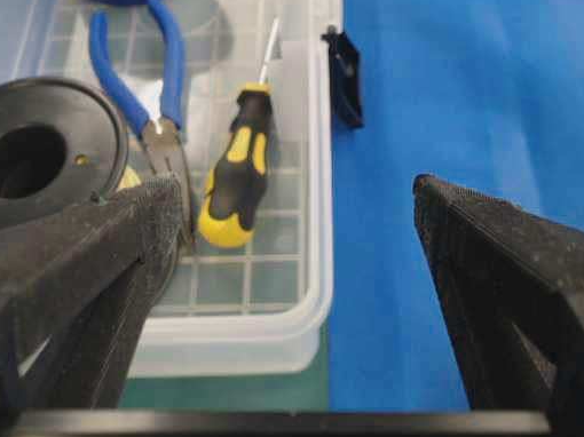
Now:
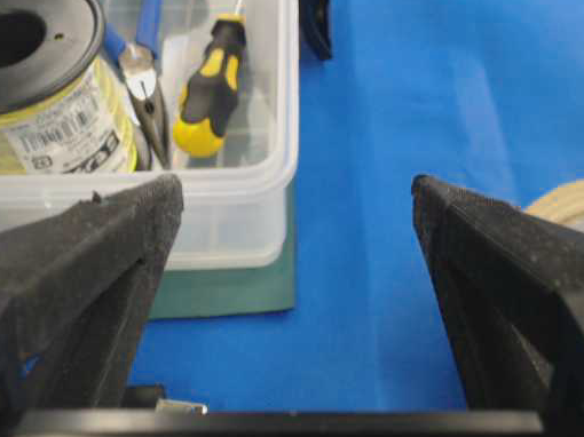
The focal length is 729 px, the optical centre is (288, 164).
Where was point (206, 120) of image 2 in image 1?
[234, 215]
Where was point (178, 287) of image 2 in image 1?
[209, 393]
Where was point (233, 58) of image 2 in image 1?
[260, 137]
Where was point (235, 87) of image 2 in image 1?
[263, 170]
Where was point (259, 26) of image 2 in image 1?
[287, 101]
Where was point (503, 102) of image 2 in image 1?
[542, 177]
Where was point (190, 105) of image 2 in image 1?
[217, 199]
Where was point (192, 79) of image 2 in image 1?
[219, 164]
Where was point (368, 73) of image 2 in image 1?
[400, 143]
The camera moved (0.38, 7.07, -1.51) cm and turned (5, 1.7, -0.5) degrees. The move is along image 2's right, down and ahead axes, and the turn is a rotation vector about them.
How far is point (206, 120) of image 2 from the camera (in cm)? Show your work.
Same point in image 1: (234, 215)
Lens distortion: small
Without the rotation = (234, 215) rotated by (-5, -1.7, 0.5) degrees = (211, 279)
Parallax in y = 279 − 120 = 159 px
Pixels from centre = 279 − 164 = 115 px
Depth = (focal length × move down − pixels from centre × move ahead) ÷ parallax = (729 × 7.07 − 115 × (-1.51)) ÷ 159 = (5154.03 − (-173.65)) ÷ 159 = 5327.68 ÷ 159 = 33.5 cm
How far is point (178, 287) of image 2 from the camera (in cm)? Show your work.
Same point in image 1: (209, 393)
Lens distortion: small
Without the rotation = (209, 393) rotated by (-5, -1.7, 0.5) degrees = (182, 465)
Parallax in y = 465 − 287 = 178 px
Pixels from centre = 465 − 164 = 301 px
Depth = (focal length × move down − pixels from centre × move ahead) ÷ parallax = (729 × 7.07 − 301 × (-1.51)) ÷ 178 = (5154.03 − (-454.51)) ÷ 178 = 5608.54 ÷ 178 = 31.5 cm
